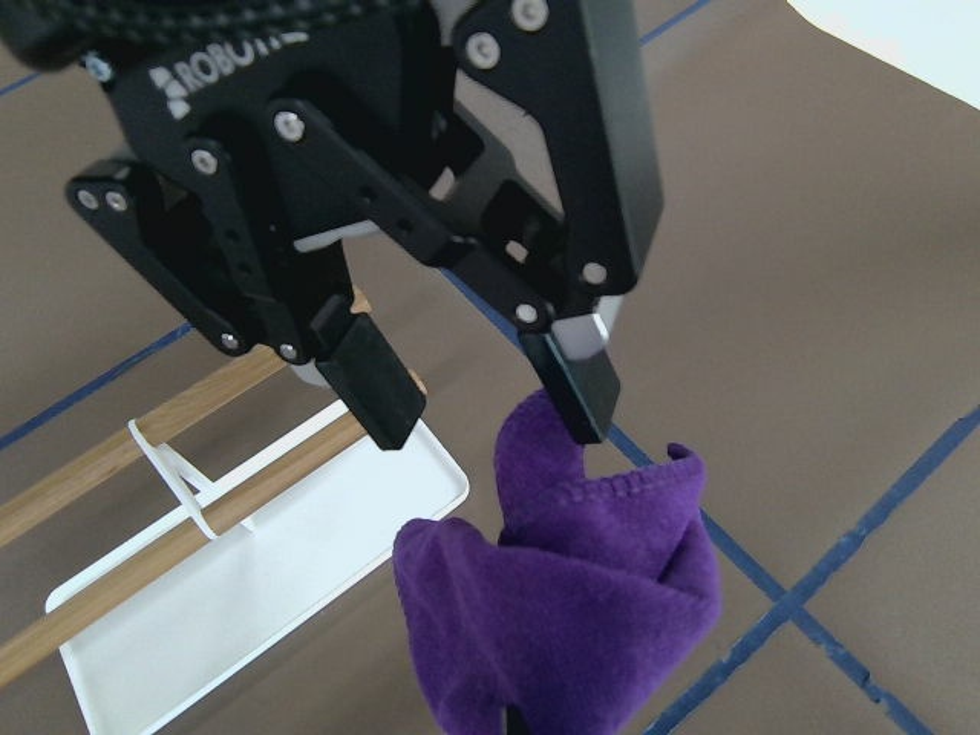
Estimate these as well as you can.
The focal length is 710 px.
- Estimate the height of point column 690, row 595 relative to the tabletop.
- around 24.9 centimetres
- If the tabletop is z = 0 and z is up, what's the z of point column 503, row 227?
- around 30.0 centimetres
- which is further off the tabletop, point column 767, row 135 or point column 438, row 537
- point column 438, row 537
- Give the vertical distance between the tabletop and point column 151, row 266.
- around 29.2 centimetres
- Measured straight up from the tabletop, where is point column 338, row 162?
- around 31.9 centimetres
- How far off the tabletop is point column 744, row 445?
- around 0.0 centimetres
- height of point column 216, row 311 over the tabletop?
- around 27.8 centimetres
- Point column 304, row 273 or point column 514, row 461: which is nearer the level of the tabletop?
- point column 514, row 461
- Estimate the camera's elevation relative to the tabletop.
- around 40.7 centimetres
